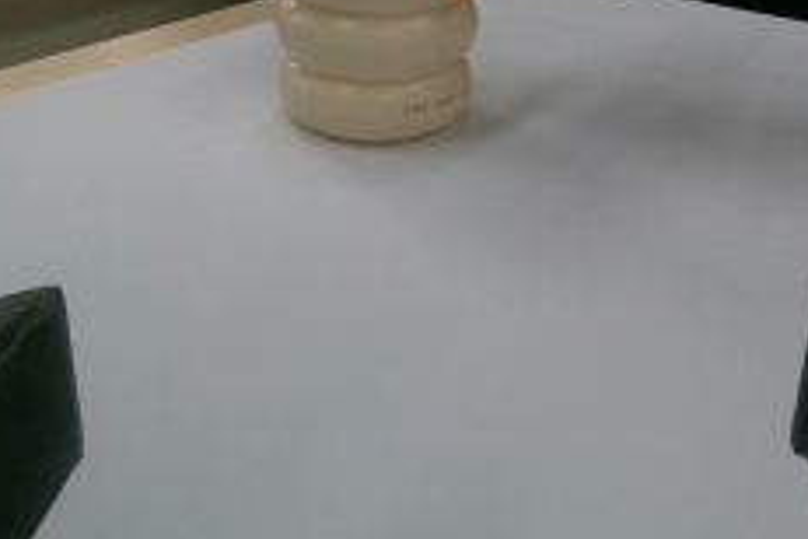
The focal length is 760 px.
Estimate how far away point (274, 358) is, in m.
0.25
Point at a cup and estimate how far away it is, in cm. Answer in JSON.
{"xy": [379, 15], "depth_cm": 34.5}
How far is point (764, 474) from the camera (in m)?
0.21
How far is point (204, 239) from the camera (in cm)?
31.0
